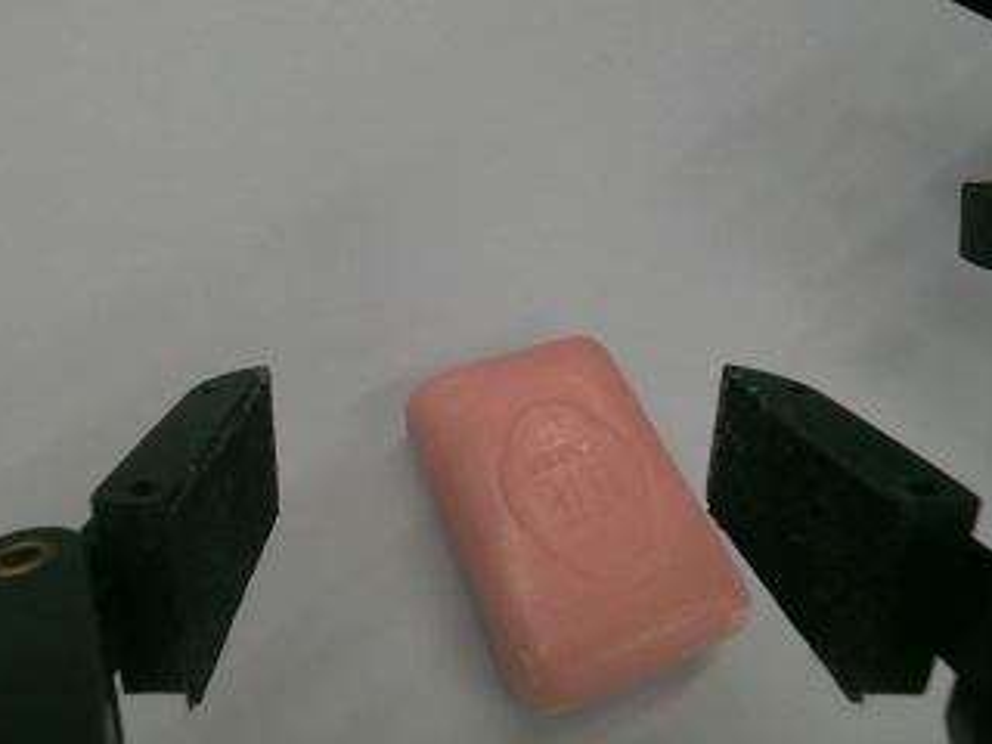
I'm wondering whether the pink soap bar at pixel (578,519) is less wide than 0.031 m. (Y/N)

N.

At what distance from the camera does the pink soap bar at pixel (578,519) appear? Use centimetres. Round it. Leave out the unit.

14

